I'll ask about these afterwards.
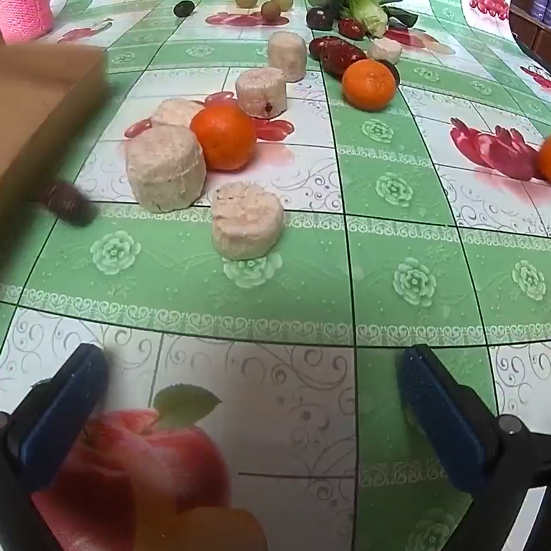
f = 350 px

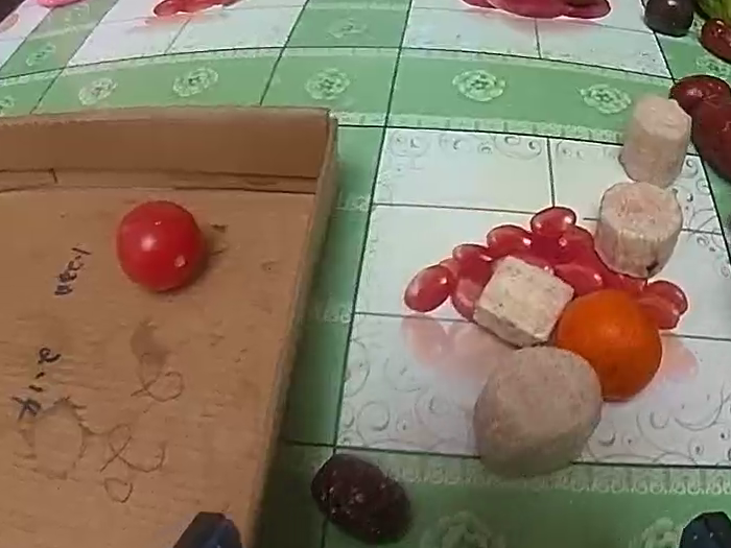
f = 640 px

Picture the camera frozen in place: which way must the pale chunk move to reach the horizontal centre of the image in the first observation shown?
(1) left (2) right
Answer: 2
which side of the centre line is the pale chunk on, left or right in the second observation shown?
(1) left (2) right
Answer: 2
